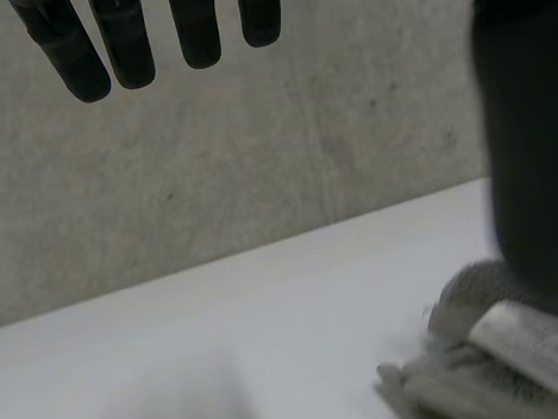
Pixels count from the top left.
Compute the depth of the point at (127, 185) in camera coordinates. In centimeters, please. Around 59.1 cm.
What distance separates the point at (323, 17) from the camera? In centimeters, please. About 63.0 cm from the camera.
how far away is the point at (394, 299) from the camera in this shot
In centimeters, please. Maybe 39.0 cm.
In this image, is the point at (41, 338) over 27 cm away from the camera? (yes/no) yes
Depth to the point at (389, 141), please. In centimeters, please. The depth is 68.1 cm.
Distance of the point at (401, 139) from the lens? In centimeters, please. The depth is 68.6 cm.
